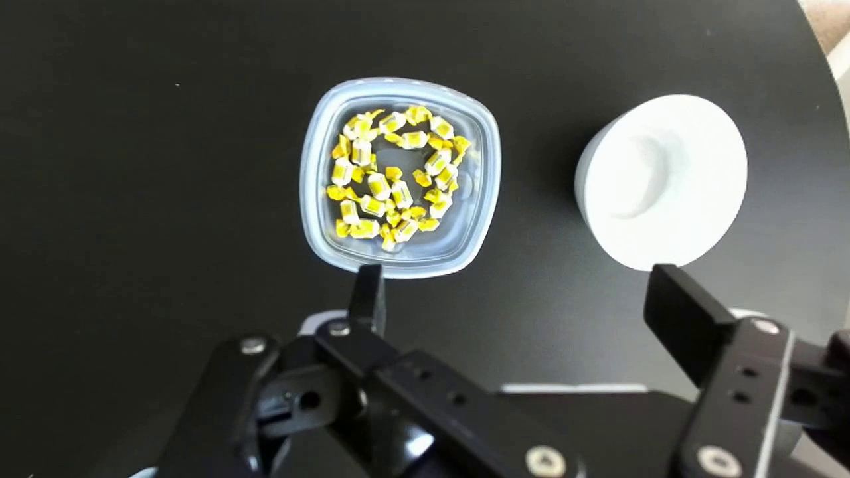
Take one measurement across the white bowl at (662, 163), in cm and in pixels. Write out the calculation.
Actual size: about 16.3 cm
Edges: (590, 228), (740, 137)
Size in pixels = sqrt((740 - 590)^2 + (228 - 137)^2) = 175 px
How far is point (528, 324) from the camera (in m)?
0.545
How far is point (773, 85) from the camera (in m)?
0.519
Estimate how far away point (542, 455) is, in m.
0.070
